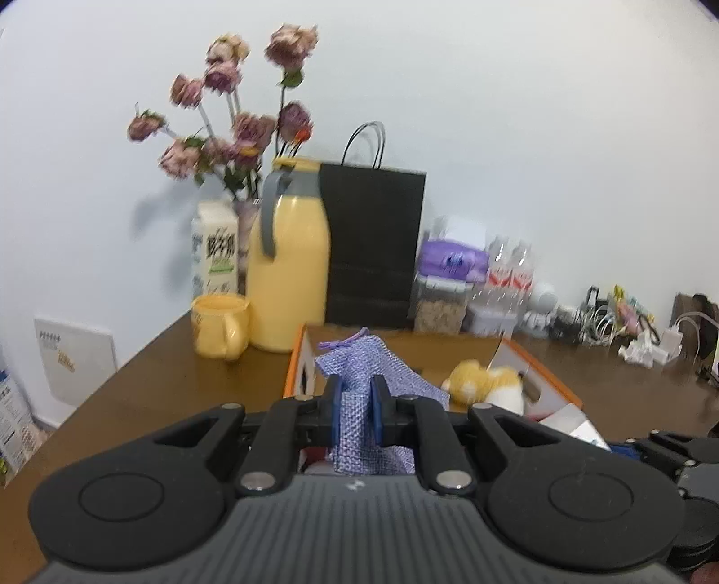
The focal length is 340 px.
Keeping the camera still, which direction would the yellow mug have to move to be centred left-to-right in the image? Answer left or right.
Right
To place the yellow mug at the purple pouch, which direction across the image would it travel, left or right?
Right
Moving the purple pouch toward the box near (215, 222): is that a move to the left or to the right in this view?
Left
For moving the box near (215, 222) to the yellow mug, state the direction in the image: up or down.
Down
